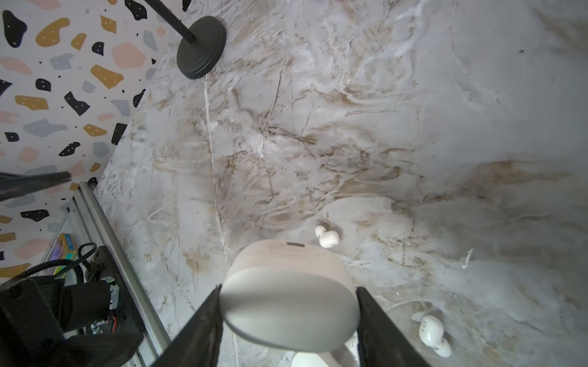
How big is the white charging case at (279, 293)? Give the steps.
Real span ≈ 5.6 cm
Edges: (222, 284), (359, 307)
Span in pixels = √((359 − 222)² + (307 − 284)²) = 139 px
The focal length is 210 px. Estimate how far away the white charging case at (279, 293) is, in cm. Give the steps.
Distance from the camera = focal length × real span ÷ span in pixels = 210 × 5.6 ÷ 139 = 8.5 cm
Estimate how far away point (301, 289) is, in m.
0.082
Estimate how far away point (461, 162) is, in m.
0.190
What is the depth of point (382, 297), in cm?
19.6
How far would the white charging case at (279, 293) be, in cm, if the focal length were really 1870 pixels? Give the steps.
Distance from the camera = focal length × real span ÷ span in pixels = 1870 × 5.6 ÷ 139 = 75.3 cm
